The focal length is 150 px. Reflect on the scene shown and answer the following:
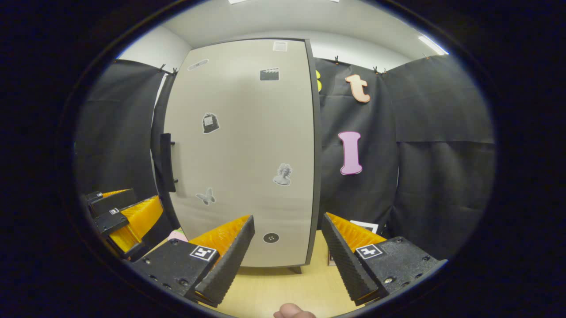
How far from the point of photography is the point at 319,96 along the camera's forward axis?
2.679 feet

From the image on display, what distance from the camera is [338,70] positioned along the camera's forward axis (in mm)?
811

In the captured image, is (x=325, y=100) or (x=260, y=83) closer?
(x=260, y=83)

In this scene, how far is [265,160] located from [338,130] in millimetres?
713

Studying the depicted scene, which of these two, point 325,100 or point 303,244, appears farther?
point 325,100

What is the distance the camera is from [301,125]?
0.249 metres

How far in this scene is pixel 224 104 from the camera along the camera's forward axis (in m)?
0.227

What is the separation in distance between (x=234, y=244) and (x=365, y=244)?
0.100m

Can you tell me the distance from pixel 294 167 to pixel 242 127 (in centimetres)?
12.6

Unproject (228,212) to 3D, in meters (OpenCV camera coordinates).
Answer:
(-0.110, 0.113, 0.249)

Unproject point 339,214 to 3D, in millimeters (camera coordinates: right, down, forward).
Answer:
(372, 395, 831)

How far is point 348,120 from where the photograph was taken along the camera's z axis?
2.696 ft

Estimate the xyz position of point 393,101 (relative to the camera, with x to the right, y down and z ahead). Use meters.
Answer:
(0.937, -0.584, 0.816)

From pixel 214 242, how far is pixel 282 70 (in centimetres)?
32.6

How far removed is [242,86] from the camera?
227 millimetres

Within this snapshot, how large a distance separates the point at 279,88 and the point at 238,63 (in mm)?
120

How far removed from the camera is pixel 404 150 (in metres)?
0.807

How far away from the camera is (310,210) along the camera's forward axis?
26.7 centimetres

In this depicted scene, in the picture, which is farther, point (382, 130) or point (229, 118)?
point (382, 130)

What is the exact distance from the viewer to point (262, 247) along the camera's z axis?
0.263 metres

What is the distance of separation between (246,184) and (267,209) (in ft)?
0.224
